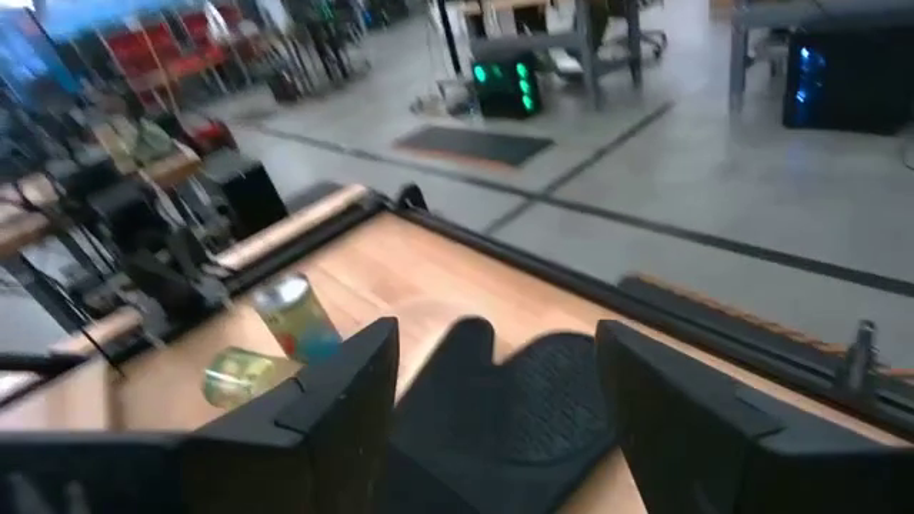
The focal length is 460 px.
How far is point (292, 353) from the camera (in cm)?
53.7
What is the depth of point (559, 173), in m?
2.733
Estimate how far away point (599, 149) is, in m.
2.880
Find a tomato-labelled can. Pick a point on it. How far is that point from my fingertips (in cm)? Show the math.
Where the fingertips would meet: pixel (499, 335), depth ≈ 10.9 cm
Tomato-labelled can: pixel (287, 304), depth ≈ 50.2 cm
Forward = object depth - fingertip depth = 50.2 - 10.9 = 39.3 cm
Right of the fingertips ≈ -19.2 cm
Down from the fingertips ≈ 3.4 cm
Distance = sqrt(forward^2 + right^2 + down^2) = sqrt(39.3^2 + (-19.2)^2 + 3.4^2) = 43.9 cm
